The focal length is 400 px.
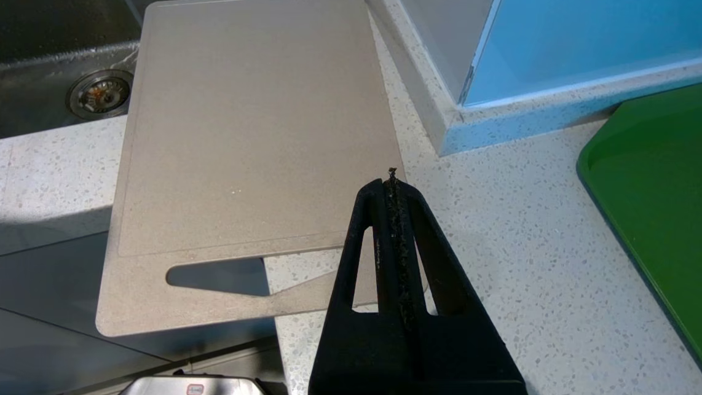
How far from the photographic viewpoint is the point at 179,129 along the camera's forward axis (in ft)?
1.206

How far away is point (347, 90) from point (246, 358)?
3.037 ft

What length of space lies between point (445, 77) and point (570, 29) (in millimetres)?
92

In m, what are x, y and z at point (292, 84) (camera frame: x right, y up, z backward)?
(-0.057, 0.111, -0.390)

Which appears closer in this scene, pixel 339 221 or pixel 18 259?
pixel 339 221

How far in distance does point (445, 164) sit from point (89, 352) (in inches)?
30.45

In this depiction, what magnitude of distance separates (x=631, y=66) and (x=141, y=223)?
1.413ft

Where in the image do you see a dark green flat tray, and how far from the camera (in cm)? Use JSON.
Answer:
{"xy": [669, 198], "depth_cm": 32.3}

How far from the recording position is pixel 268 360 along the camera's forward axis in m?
1.060

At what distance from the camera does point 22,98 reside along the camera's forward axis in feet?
2.196

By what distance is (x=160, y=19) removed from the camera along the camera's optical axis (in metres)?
0.443

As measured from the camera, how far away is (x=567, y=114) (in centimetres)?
34.1

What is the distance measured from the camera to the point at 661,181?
33.1cm

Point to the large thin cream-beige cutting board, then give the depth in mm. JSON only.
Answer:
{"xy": [251, 125], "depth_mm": 367}

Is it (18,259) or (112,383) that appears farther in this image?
(112,383)

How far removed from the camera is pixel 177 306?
28.8 cm

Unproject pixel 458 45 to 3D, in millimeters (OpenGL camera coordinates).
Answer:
(80, 112, -291)

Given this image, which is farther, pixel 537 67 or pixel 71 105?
pixel 71 105

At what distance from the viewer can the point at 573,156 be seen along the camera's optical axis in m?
0.345
